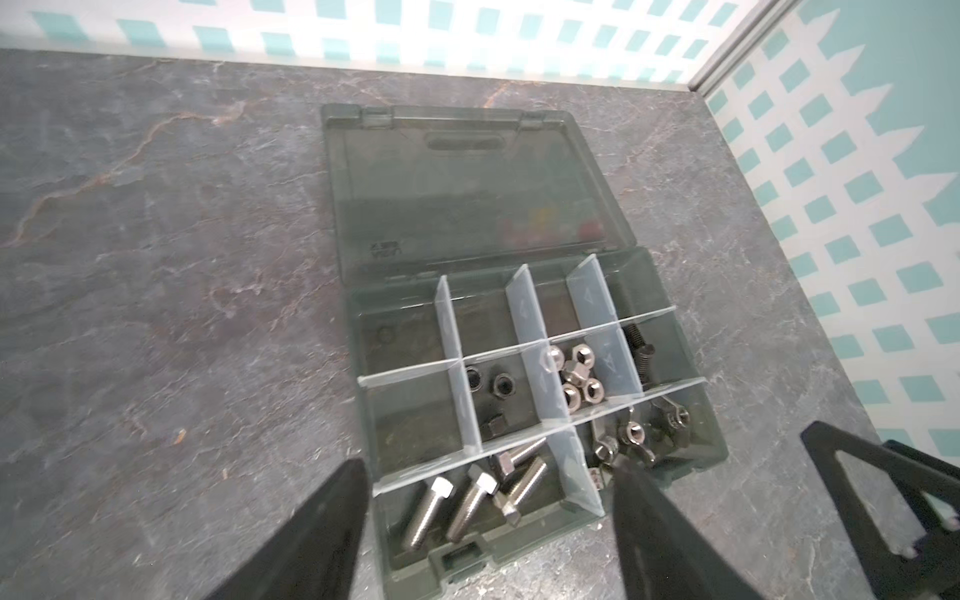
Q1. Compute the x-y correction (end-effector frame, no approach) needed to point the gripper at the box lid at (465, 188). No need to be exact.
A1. left 2 cm / up 2 cm

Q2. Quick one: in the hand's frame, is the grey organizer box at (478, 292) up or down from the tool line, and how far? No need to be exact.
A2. down 6 cm

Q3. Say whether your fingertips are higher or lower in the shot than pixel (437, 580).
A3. higher

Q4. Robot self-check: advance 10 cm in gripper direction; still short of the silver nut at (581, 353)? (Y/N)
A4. Y

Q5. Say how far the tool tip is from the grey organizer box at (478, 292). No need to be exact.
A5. 24 cm

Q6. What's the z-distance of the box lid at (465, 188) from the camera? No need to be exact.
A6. 37 cm

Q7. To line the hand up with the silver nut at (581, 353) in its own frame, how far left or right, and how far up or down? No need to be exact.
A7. right 10 cm / down 11 cm

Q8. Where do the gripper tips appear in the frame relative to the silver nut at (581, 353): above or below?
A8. below

